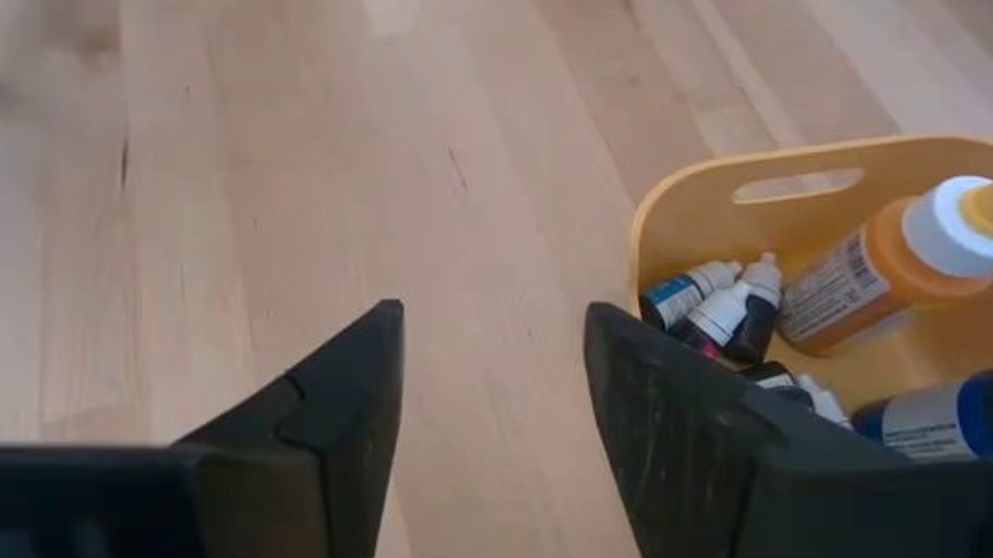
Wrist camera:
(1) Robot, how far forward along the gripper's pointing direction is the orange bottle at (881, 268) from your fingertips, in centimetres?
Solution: 7.7
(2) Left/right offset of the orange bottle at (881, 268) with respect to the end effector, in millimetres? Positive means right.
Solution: 131
